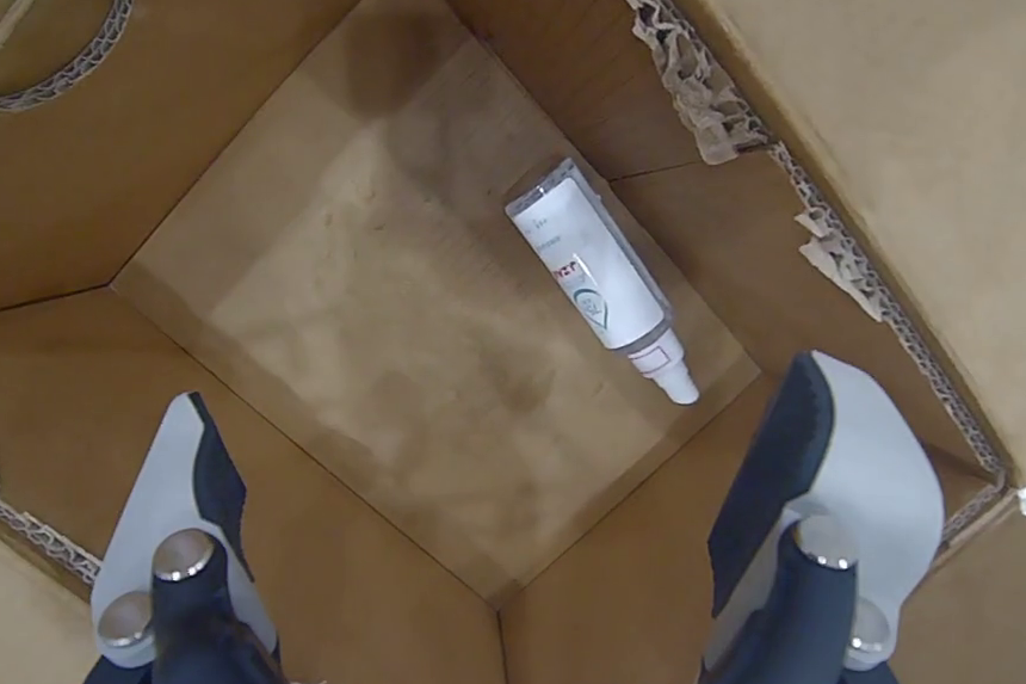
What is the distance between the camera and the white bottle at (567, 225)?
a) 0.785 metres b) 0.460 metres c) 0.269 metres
c)
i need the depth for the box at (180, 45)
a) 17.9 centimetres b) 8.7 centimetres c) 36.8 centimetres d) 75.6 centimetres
a)
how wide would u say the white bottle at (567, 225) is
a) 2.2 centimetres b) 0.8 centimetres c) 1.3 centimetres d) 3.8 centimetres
d)
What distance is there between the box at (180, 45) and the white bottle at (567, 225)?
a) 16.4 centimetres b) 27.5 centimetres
a)
